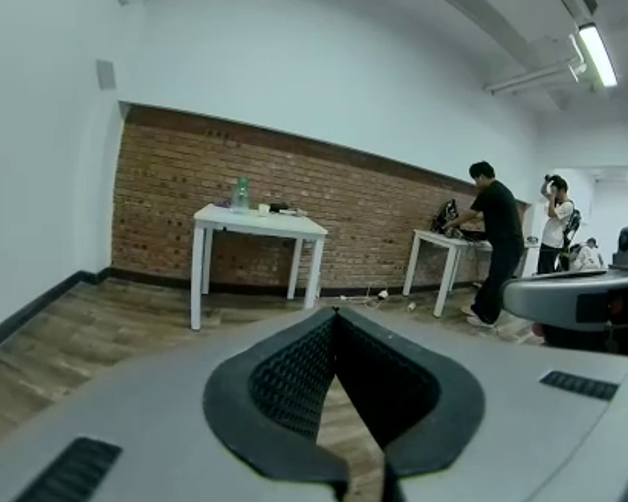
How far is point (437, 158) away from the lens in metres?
2.125

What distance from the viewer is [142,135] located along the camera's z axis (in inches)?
57.39

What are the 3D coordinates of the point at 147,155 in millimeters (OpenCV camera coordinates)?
(-1328, -681, 1515)

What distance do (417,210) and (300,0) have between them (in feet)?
7.928

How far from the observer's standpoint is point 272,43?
1.382m

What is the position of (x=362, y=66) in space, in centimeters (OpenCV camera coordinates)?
(42.7, -164.3, 163.0)

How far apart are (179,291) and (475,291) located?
3444mm

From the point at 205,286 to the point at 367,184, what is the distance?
171.7 centimetres

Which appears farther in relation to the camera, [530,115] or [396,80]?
[530,115]

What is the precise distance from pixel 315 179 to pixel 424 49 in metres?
1.923

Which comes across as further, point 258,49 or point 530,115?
point 530,115

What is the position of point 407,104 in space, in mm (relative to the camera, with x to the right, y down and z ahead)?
(917, -1408, 1858)

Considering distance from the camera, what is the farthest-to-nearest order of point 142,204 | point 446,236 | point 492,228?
point 446,236
point 492,228
point 142,204

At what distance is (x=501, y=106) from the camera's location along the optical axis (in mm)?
2255

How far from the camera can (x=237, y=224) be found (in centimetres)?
131.1

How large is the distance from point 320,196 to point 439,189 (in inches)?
57.83

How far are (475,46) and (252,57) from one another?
2685 millimetres

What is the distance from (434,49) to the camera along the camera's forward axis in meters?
1.754

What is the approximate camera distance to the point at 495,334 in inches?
69.67

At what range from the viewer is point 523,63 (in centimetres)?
160.7

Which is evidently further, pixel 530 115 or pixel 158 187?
pixel 530 115

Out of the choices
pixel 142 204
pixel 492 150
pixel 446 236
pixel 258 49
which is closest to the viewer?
pixel 258 49

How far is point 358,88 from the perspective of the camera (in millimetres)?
1685
